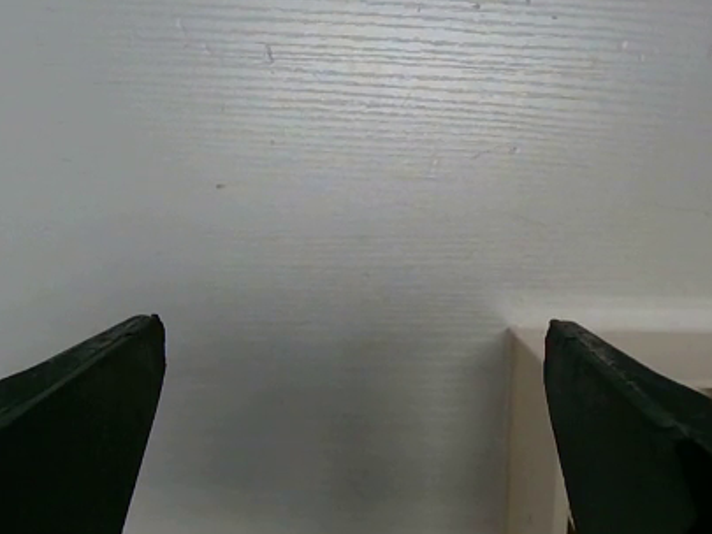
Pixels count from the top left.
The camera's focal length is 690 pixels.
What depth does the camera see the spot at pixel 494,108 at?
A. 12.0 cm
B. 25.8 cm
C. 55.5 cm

B.

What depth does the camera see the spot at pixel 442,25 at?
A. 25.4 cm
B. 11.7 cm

A.

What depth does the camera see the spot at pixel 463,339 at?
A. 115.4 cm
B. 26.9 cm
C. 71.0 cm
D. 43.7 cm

B.

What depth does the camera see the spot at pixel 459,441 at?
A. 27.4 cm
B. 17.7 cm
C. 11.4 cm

A.

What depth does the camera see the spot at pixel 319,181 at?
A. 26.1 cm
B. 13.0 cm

A.

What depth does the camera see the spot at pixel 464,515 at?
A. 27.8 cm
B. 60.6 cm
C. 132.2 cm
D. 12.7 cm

A.

